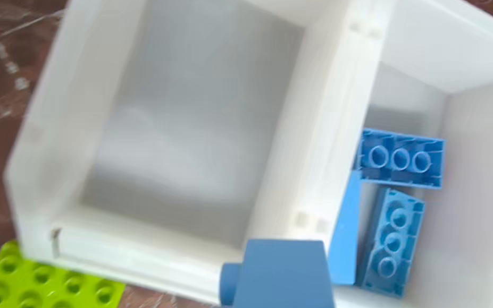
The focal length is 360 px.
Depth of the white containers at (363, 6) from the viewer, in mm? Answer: about 167 millimetres
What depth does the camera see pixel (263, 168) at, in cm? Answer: about 23.4 centimetres
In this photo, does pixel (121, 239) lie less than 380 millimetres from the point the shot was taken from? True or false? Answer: true
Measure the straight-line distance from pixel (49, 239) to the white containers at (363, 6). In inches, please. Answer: about 7.0 inches
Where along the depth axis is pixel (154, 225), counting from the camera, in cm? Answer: about 22.0 centimetres
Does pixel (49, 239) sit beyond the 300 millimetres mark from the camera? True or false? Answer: false
